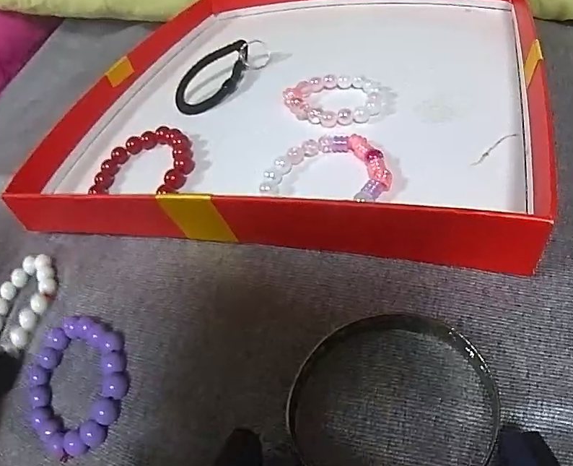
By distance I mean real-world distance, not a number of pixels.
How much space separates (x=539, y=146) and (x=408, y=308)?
8.3 cm

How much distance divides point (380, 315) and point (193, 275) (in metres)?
0.076

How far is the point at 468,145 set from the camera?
7.18 inches

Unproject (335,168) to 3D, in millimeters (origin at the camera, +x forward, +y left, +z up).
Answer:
(186, -20, 27)

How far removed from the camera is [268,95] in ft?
0.795

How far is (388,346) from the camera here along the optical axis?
132 mm

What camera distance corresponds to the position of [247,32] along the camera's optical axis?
0.327m

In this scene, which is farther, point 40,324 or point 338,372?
point 40,324

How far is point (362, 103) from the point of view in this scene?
8.53 inches

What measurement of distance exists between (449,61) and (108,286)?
21.5cm

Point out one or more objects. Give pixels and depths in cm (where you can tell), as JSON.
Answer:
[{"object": "red bead bracelet", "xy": [147, 161]}, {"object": "metal bangle", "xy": [392, 413]}, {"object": "black hair tie", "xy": [208, 81]}, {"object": "red box", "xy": [374, 229], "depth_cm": 14.4}]

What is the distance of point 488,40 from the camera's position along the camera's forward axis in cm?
25.0

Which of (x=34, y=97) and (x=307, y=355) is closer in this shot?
(x=307, y=355)

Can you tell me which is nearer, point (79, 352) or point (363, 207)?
point (363, 207)

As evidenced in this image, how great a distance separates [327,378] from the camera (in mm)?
130

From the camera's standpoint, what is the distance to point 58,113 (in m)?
0.339

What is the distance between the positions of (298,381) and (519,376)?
0.226ft

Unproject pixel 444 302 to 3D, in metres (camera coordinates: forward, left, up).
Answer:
(0.138, -0.052, -0.022)
